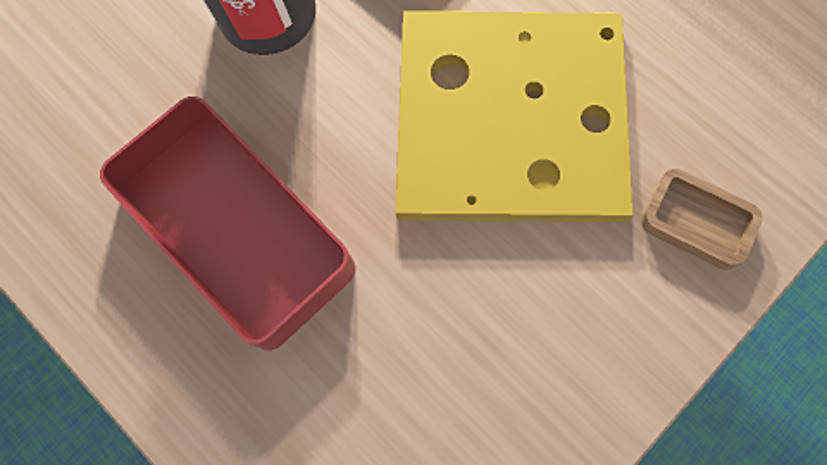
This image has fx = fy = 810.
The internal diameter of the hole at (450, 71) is 2.8 cm.
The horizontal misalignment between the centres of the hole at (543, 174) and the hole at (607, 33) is 12.1 cm.
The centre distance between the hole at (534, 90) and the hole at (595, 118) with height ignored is 4.9 cm.
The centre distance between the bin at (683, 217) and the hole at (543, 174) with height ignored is 11.4 cm.
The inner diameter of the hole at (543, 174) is 2.3 cm.
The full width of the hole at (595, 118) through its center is 2.2 cm.
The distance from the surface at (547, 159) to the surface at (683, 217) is 10.4 cm.
